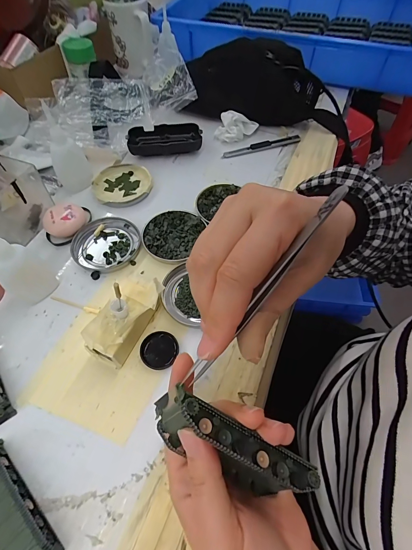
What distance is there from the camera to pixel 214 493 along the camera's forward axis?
0.501ft

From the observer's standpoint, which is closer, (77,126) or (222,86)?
(77,126)

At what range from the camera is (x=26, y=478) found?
0.741 ft

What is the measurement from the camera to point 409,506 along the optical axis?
0.555 ft

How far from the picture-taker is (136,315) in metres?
0.266

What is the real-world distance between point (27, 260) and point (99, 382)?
0.441 ft

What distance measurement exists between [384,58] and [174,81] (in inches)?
13.83

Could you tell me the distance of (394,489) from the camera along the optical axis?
0.180 m

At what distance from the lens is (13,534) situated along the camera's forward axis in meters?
0.199

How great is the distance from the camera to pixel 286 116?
53.6 centimetres

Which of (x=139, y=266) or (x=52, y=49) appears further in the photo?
(x=52, y=49)

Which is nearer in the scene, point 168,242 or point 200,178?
point 168,242

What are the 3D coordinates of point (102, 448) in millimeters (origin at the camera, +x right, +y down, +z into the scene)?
(-85, 143, 238)

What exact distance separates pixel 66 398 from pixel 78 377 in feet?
0.063

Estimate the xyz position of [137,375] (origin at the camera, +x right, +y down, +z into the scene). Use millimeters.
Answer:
(-63, 93, 268)

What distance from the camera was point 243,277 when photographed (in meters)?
0.132

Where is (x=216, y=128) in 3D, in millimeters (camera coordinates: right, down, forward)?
(17, -243, 479)

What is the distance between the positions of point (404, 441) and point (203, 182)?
14.77 inches

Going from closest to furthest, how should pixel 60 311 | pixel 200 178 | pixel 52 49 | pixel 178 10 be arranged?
pixel 60 311, pixel 200 178, pixel 52 49, pixel 178 10

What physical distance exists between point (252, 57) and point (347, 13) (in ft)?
1.786

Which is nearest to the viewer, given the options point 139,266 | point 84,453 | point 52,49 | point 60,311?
point 84,453

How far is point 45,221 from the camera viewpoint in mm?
348

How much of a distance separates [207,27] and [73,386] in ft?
2.146
